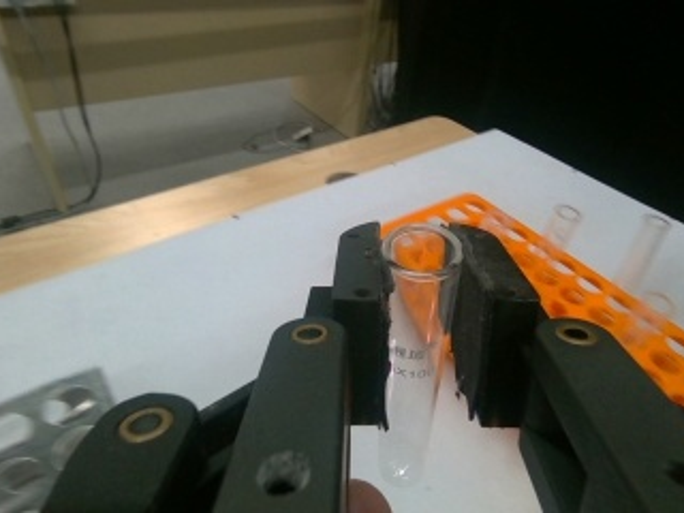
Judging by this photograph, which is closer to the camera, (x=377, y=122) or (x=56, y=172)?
(x=56, y=172)

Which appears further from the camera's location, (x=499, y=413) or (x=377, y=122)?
(x=377, y=122)

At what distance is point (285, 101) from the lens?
2310mm

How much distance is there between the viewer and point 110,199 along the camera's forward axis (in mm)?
1571

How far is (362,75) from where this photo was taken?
6.018 feet

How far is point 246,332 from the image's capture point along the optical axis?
33.3 cm

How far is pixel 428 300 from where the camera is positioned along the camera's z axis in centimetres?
9.1

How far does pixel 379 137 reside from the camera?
627mm

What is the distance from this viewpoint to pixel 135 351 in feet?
1.03

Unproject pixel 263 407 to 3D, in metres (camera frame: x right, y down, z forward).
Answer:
(-0.010, 0.019, 0.058)

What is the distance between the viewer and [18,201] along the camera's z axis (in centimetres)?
156.0

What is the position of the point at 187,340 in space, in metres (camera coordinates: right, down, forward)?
(-0.106, 0.058, 0.324)

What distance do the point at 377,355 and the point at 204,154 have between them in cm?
188.6

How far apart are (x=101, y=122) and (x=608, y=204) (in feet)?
6.69

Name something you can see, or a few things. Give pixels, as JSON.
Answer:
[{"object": "clear tube", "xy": [413, 353]}]

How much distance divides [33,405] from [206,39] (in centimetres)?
148.9

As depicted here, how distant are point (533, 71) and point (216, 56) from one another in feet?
3.20

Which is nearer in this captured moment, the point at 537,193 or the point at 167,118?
the point at 537,193
